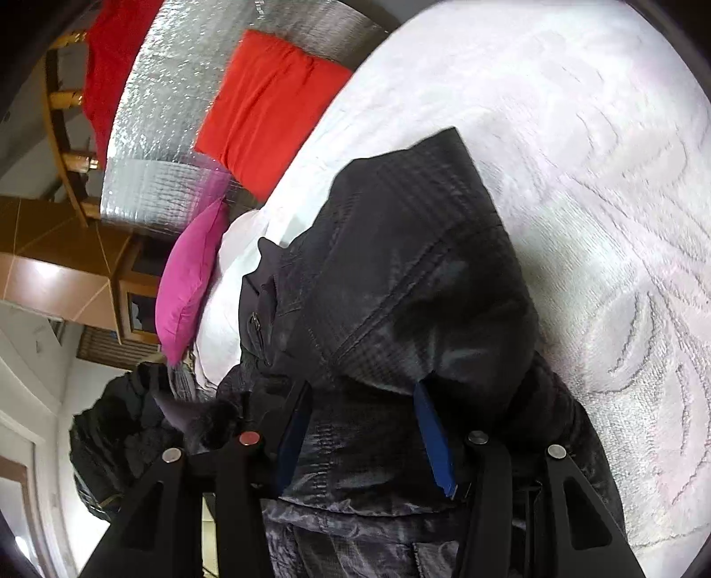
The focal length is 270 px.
what is distance of the surface at (442, 276) to the camera
[1] 2.1 in
[2] 3.9 in
[3] 7.0 in
[4] 12.8 in
2
Nearer to camera: the surface at (206, 479), or the surface at (435, 355)?
[1] the surface at (435, 355)
[2] the surface at (206, 479)
2
Distance of the surface at (392, 333) from camera < 2 in?
[1] No
[2] Yes
1
How much distance separates the camera from the surface at (169, 210)?
[1] 59.2 in
[2] 15.0 in
[3] 29.8 in
3
